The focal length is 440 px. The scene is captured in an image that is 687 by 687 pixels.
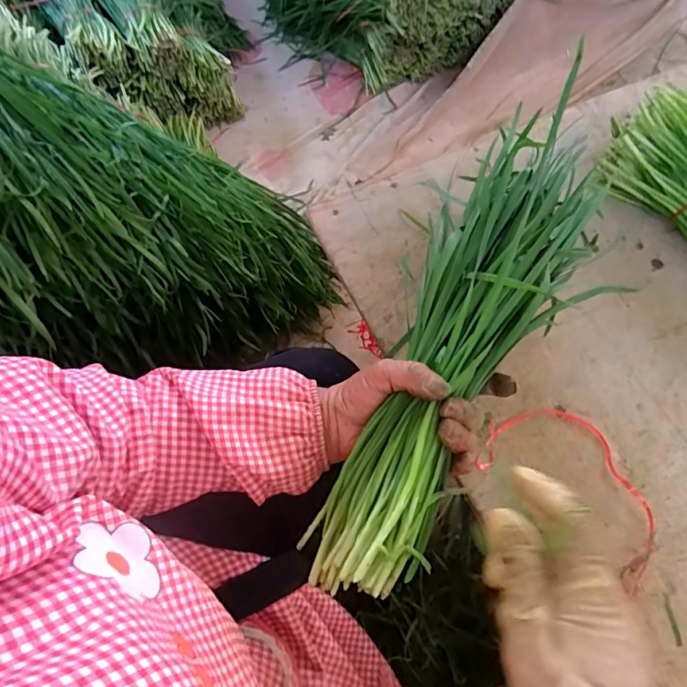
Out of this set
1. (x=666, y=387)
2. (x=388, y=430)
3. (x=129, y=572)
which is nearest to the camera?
(x=129, y=572)

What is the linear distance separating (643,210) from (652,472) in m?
0.291

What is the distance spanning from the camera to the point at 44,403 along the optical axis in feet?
0.827

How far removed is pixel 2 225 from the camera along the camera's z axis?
0.479m

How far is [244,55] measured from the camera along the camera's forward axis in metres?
1.114

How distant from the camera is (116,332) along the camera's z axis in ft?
1.902

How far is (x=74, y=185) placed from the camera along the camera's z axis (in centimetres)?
51.8

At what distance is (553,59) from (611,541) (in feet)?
3.904

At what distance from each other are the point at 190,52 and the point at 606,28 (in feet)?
3.326

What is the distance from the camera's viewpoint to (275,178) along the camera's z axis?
39.10 inches

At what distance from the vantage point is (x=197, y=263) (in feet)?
1.979

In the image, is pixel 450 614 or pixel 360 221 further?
pixel 450 614

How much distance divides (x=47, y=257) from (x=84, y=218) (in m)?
0.061

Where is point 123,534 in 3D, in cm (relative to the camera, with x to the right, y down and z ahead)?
(-11.6, 10.0, 23.5)

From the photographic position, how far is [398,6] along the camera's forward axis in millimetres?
906

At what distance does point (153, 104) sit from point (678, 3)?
52.94 inches

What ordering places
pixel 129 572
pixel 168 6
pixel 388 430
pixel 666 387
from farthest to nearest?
pixel 168 6, pixel 666 387, pixel 388 430, pixel 129 572

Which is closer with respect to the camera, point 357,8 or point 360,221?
point 360,221

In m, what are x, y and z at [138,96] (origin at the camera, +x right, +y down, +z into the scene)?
(-0.419, -0.504, 0.881)

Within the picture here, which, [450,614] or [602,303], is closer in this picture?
[602,303]

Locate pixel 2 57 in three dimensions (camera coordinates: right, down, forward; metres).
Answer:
(-0.422, -0.354, 0.531)

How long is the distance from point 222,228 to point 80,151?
199 millimetres

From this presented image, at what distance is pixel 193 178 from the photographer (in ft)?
2.241
